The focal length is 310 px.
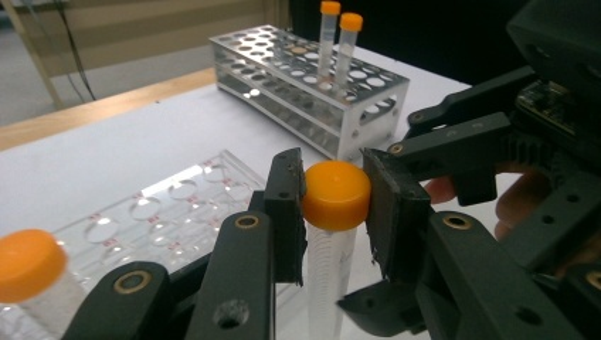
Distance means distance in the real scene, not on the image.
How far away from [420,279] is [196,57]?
8.570ft

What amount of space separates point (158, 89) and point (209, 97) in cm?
11.3

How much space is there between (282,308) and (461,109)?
6.34 inches

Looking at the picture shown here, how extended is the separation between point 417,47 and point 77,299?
1.197 meters

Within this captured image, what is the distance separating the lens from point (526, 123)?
120 millimetres

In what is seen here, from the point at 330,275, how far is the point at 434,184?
0.286ft

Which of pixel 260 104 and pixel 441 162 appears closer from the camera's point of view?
pixel 441 162

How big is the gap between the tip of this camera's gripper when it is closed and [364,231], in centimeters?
15.8

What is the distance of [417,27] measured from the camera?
106.0 cm

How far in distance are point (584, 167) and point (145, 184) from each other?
1.006ft

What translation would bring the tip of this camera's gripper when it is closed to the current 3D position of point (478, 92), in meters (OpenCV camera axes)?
(0.067, -0.040, 0.020)

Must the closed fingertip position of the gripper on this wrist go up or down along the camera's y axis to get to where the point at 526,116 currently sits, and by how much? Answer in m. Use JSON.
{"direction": "up", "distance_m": 0.027}

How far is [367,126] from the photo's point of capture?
31.0cm

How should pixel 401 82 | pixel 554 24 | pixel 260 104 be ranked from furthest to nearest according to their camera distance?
pixel 260 104
pixel 401 82
pixel 554 24

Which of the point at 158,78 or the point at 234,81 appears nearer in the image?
the point at 234,81

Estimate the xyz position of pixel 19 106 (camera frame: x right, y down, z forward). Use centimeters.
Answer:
(-162.0, -36.2, 176.2)

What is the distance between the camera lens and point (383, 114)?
32.1 centimetres

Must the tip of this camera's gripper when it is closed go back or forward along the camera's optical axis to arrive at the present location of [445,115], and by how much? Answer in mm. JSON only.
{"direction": "forward", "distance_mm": 20}

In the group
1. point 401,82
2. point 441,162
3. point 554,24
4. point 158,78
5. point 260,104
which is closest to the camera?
point 554,24

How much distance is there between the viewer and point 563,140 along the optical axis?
0.348ft

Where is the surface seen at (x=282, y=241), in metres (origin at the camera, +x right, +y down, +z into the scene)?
(-0.004, 0.019, 0.079)

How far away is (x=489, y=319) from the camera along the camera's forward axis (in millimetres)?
46

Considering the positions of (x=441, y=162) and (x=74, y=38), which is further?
(x=74, y=38)

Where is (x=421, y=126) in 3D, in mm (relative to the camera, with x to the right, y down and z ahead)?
(56, -19, 139)

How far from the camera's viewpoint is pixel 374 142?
339 mm

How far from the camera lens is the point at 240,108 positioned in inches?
16.01

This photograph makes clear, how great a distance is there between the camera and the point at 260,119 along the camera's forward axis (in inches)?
15.18
